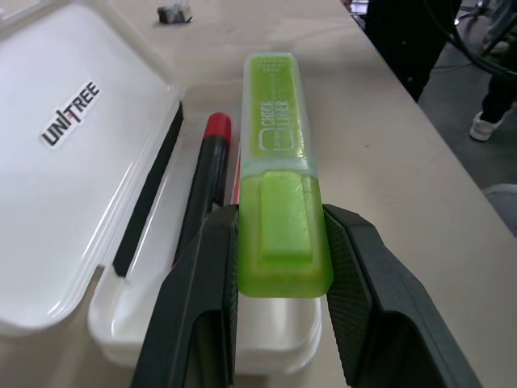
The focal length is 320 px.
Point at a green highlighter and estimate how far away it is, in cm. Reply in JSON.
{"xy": [284, 256], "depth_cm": 8.2}
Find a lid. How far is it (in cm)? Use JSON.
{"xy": [89, 104], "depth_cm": 16.8}
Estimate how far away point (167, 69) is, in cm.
23.9
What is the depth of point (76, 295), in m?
0.12
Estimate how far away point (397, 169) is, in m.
0.19
